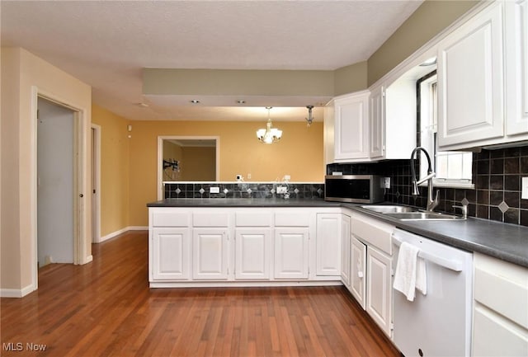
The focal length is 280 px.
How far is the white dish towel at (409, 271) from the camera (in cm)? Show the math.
Endpoints: (416, 246), (407, 300)
Physical size ≈ 30.9 cm
Size in pixels = sqrt((416 - 407)^2 + (300 - 246)^2) = 55 px
Distance from the camera = focal length * physical size / size in pixels = 280 * 30.9 / 55 = 157.3 cm
